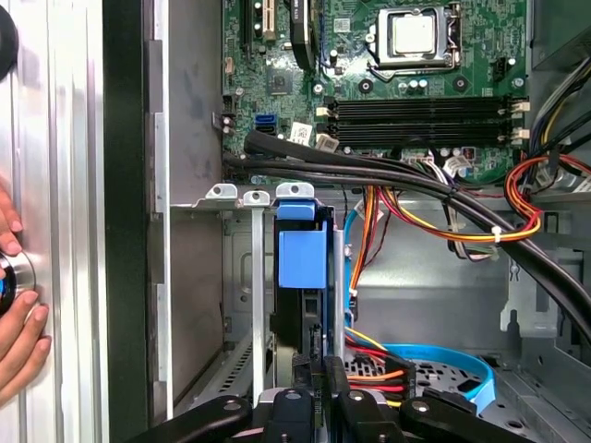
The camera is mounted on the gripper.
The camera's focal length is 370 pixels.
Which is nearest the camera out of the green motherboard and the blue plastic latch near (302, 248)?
The blue plastic latch.
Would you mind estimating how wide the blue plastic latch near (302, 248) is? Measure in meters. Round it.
0.02 m.
